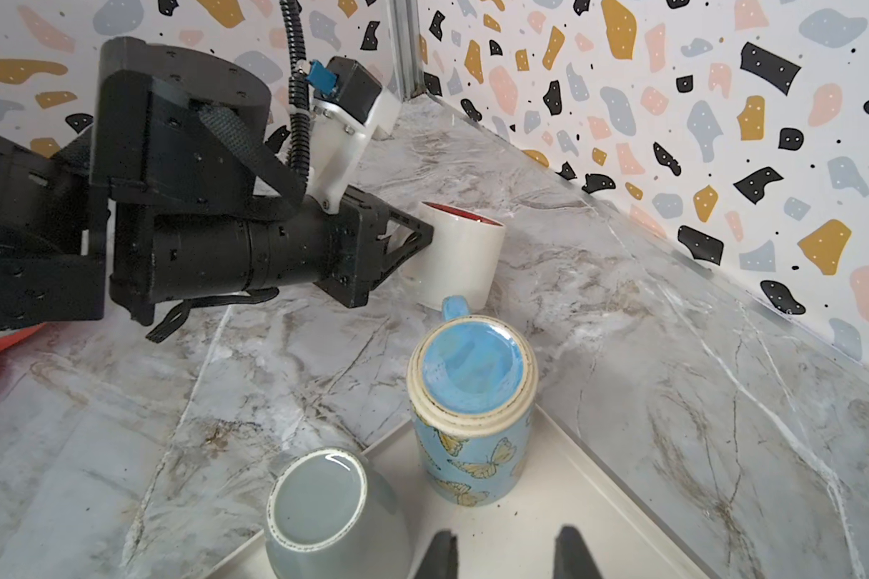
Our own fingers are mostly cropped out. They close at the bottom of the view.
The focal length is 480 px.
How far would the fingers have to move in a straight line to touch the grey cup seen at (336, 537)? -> roughly 19.1 cm
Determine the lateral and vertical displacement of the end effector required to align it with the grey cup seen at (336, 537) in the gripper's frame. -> left 9.0 cm; down 13.3 cm
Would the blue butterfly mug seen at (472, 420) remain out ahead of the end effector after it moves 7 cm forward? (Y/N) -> Y
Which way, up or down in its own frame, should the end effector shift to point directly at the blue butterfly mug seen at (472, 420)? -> down
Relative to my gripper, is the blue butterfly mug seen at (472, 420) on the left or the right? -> left
